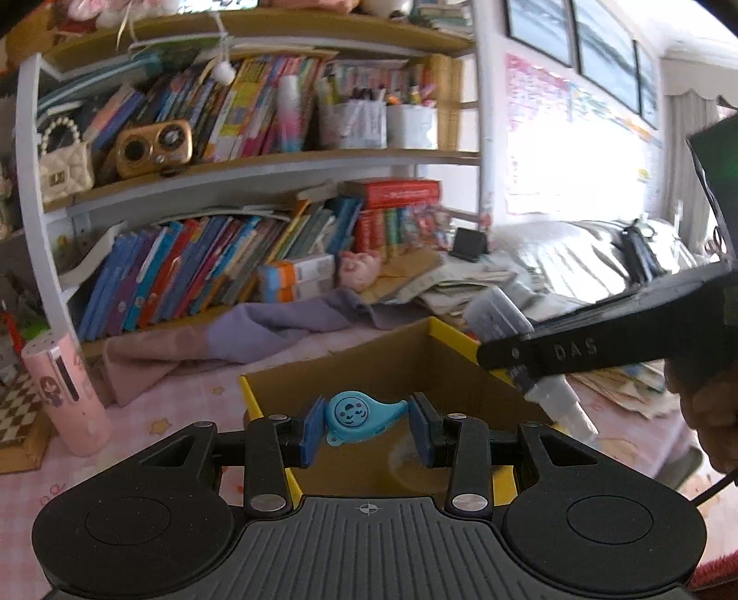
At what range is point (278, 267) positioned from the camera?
620 mm

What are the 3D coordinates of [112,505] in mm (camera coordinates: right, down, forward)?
(-54, 39, 48)

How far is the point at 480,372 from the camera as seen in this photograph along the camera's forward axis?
359mm

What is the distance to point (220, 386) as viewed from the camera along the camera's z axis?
0.490 m

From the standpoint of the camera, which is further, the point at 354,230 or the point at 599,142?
the point at 599,142

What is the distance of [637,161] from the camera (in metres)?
1.733

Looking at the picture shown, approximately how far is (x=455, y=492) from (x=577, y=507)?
0.026m

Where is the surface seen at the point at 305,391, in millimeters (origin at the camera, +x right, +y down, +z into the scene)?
(-70, 77, 355)

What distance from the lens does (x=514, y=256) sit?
102.0cm

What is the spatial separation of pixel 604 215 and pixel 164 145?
83.36 inches

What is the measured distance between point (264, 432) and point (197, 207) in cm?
78.8

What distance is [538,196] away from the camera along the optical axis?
129.8cm

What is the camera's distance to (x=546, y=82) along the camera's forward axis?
1102mm

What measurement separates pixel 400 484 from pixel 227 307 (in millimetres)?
525

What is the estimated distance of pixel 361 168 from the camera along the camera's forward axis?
34.29 inches

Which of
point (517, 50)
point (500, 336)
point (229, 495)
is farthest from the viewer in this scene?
point (517, 50)

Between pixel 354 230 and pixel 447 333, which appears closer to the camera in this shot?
pixel 447 333

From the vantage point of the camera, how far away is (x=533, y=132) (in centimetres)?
116.5

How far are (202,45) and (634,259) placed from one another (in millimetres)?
1872

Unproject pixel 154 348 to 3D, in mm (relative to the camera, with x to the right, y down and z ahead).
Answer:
(-351, 49, 478)

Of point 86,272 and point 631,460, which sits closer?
point 631,460

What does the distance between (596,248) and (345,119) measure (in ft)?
4.131

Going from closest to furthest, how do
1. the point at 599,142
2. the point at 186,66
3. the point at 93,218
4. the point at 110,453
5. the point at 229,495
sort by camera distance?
the point at 229,495
the point at 110,453
the point at 186,66
the point at 93,218
the point at 599,142
